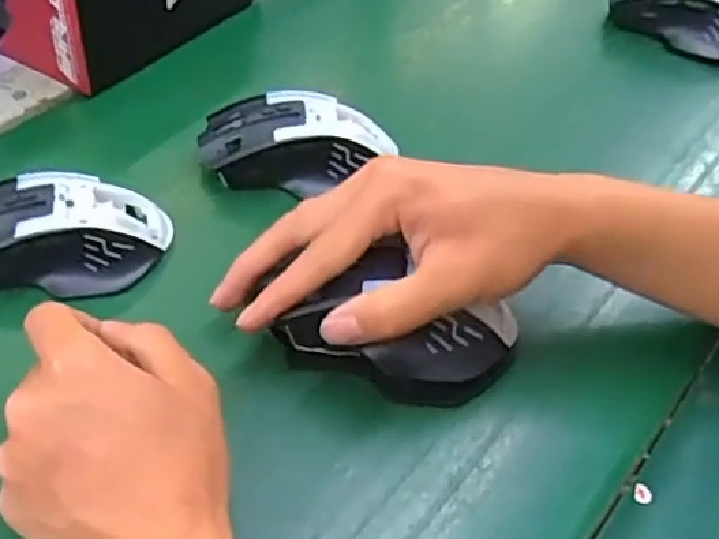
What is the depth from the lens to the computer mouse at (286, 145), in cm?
45.9
